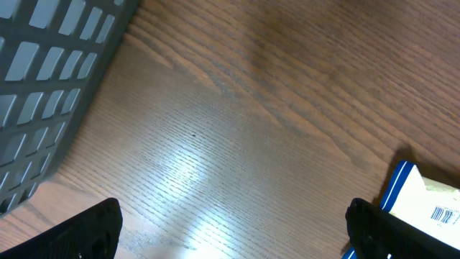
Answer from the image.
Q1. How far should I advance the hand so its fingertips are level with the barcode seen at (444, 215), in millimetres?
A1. about 120 millimetres

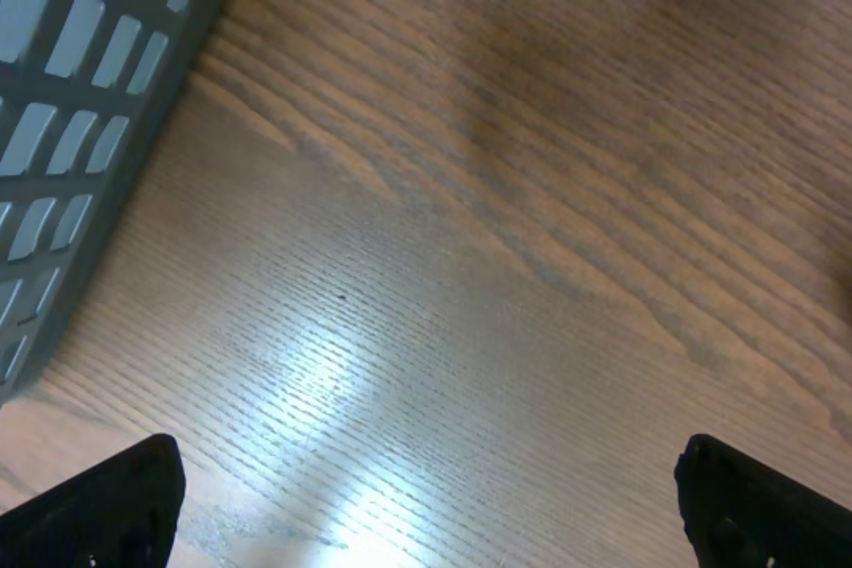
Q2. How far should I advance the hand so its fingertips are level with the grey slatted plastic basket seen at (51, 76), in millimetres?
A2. about 96 millimetres

